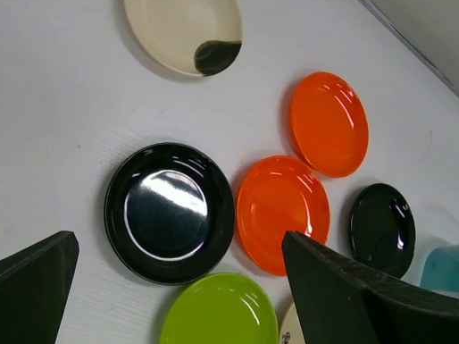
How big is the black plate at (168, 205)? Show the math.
Physical size ~ 14.8 cm
Opposite edges: (170, 143), (170, 284)
Size in the image = 284 - 143 = 141 px
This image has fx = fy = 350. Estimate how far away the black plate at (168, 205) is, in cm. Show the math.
Depth = focal length * physical size / size in the image = 350 * 14.8 / 141 = 36.7 cm
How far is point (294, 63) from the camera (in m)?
0.483
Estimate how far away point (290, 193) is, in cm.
45.4
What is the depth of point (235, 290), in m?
0.400
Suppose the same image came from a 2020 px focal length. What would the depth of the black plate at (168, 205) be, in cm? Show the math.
Depth = focal length * physical size / size in the image = 2020 * 14.8 / 141 = 212.0 cm
